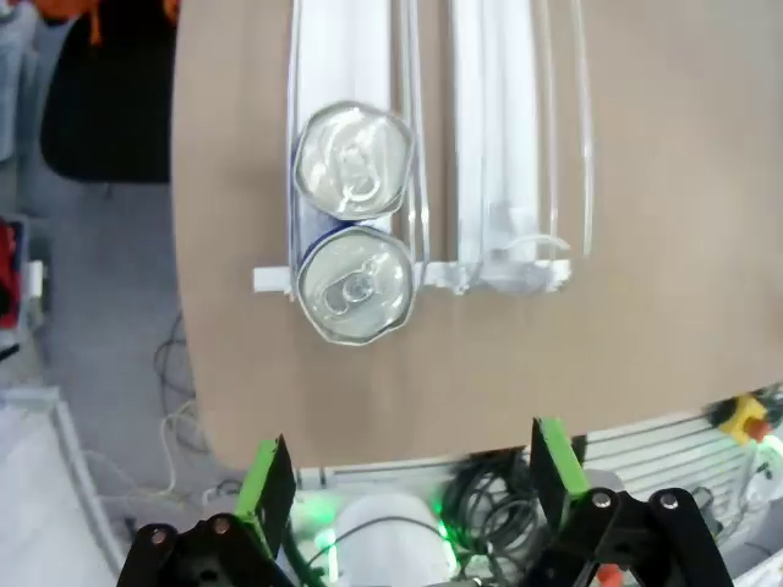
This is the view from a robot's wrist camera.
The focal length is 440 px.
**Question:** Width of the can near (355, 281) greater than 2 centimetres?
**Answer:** yep

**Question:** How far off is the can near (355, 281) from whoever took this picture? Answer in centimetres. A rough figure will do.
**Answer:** I'd estimate 19 centimetres.

